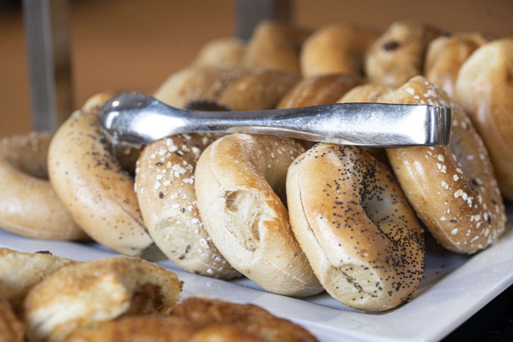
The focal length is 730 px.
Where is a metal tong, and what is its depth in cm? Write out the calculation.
Pixel: (288, 123)
Opposite edges: (100, 118), (449, 126)
Apparent span = √((449 − 100)² + (126 − 118)²) = 349 px
Physical span ≈ 19.7 cm
Distance from the camera = focal length × physical span / apparent span = 730 × 19.7 / 349 = 41.2 cm
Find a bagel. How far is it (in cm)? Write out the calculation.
Pixel: (450, 177)
Opposite edges: (410, 80), (479, 250)
Apparent span = √((479 − 410)² + (250 − 80)²) = 183 px
Physical span ≈ 10.7 cm
Distance from the camera = focal length × physical span / apparent span = 730 × 10.7 / 183 = 42.7 cm
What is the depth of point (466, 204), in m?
0.419
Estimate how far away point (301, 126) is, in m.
0.409
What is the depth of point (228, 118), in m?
0.432
